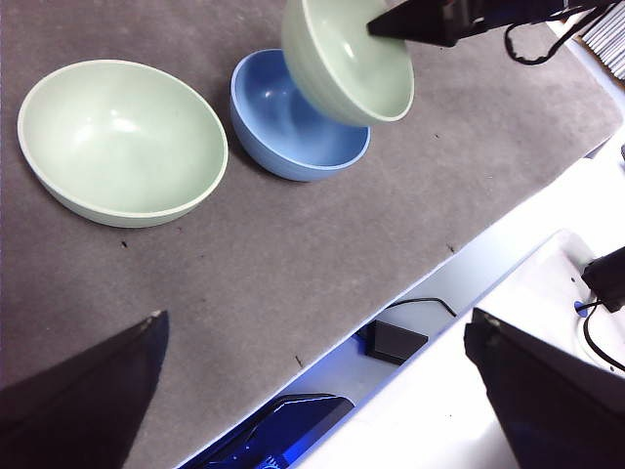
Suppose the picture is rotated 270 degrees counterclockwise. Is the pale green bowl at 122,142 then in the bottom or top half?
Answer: top
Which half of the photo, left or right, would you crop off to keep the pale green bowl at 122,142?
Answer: right
